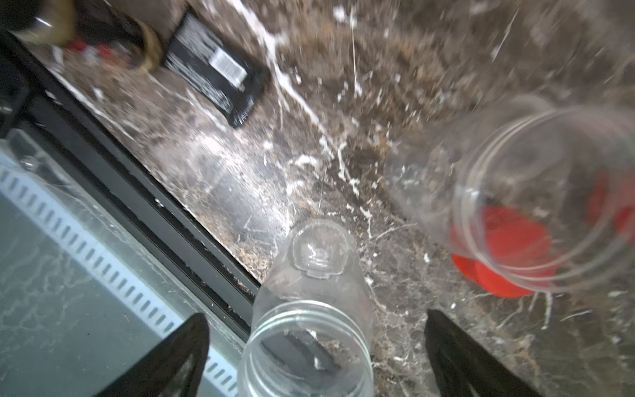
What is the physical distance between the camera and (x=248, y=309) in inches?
9.45

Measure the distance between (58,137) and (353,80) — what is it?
287mm

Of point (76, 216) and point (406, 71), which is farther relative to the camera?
point (76, 216)

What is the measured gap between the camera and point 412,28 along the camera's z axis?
18.1 cm

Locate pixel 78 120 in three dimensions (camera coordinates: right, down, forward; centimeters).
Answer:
(-22.9, -6.9, 21.3)

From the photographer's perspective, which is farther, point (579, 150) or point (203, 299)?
point (203, 299)

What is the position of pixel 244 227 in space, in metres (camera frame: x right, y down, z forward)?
(-0.072, 0.028, 0.224)

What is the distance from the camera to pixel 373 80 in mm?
190

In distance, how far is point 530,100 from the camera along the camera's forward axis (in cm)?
18.5

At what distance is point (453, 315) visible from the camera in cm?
22.8

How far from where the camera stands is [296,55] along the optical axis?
190 mm

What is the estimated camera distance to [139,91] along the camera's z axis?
0.670ft

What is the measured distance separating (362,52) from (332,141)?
72 millimetres

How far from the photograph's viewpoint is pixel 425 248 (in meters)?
0.216

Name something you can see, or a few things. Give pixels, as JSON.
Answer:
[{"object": "uncapped clear plastic jar", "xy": [309, 309]}]

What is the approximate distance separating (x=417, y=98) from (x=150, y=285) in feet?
1.043

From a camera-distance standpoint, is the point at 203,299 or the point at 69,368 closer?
the point at 203,299

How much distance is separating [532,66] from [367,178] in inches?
6.13
